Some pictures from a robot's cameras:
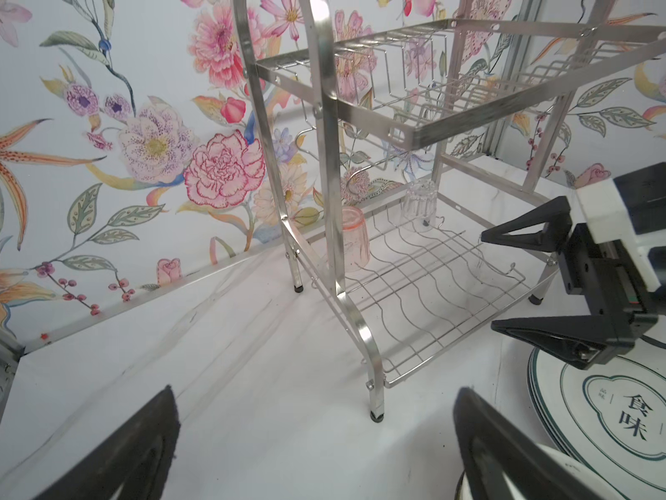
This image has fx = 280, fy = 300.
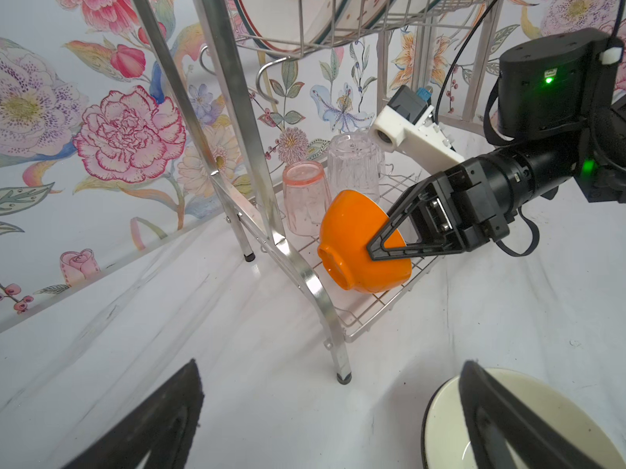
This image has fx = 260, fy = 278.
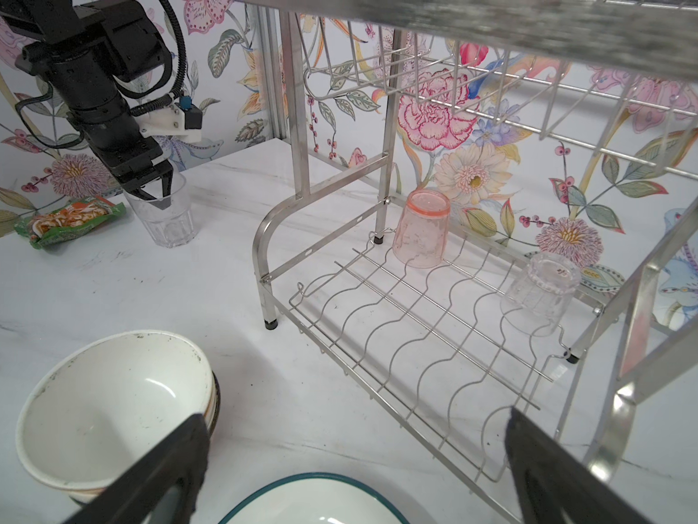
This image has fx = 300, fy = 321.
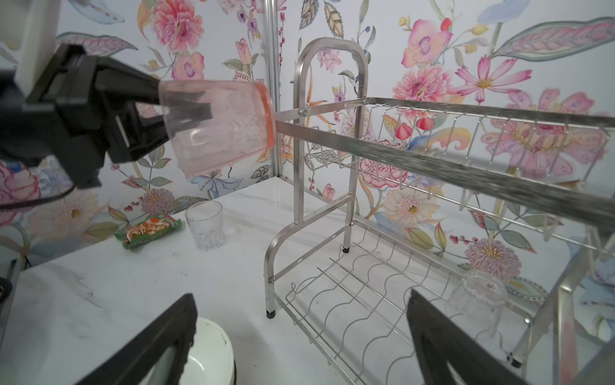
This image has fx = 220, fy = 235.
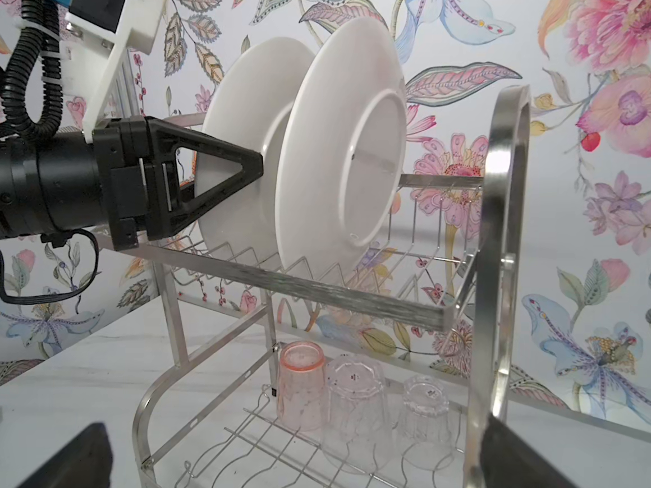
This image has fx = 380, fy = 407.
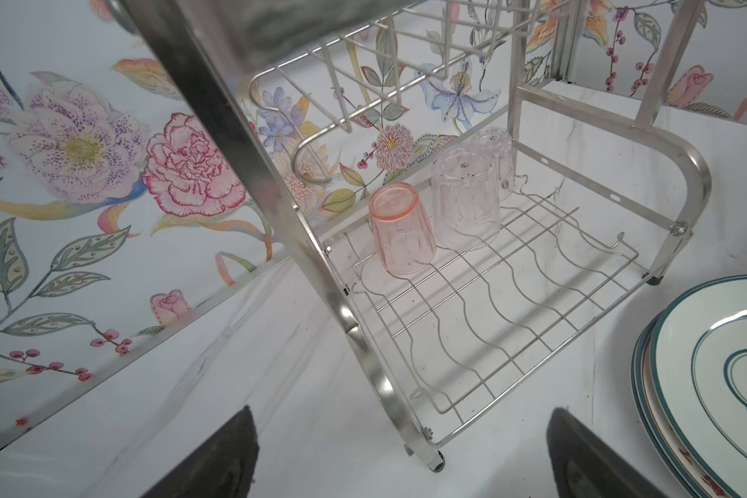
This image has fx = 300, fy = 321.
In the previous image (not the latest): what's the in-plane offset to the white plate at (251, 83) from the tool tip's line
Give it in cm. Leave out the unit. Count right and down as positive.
-3, -5
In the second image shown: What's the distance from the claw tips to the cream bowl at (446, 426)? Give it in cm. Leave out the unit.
19
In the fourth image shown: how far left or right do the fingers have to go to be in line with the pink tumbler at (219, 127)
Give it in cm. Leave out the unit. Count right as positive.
-6
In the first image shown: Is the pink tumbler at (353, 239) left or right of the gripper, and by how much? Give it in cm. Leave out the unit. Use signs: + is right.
+6
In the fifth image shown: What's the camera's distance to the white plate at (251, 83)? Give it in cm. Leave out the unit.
28
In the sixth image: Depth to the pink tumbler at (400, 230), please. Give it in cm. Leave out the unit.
31
